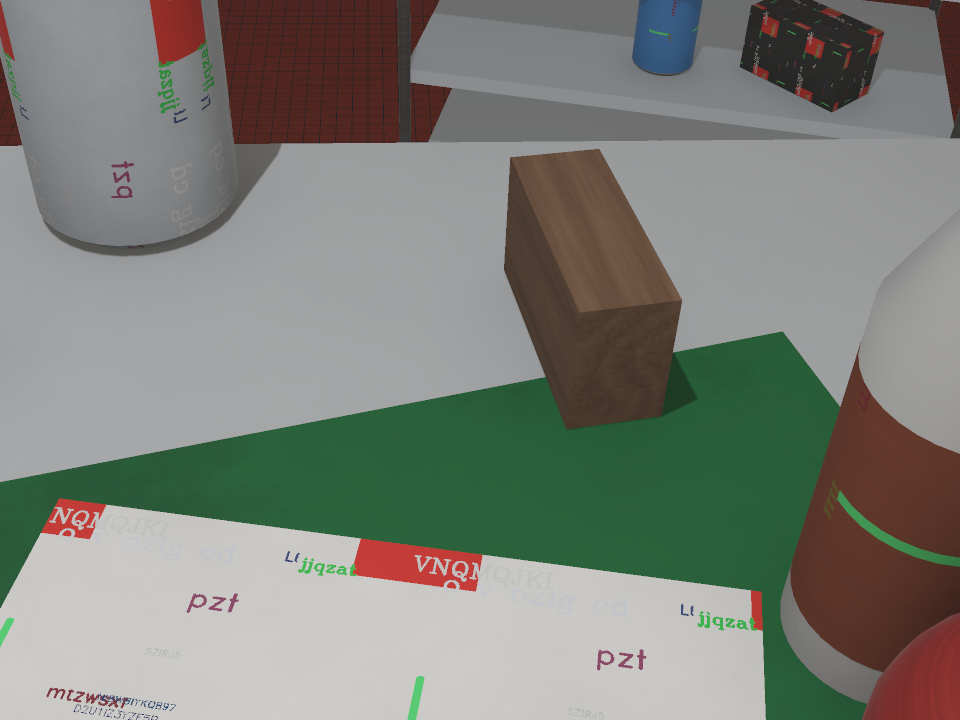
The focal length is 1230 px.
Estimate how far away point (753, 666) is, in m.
0.335
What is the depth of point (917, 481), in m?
0.275
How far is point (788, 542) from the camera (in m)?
0.368
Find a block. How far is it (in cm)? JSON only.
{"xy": [589, 288], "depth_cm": 37.6}
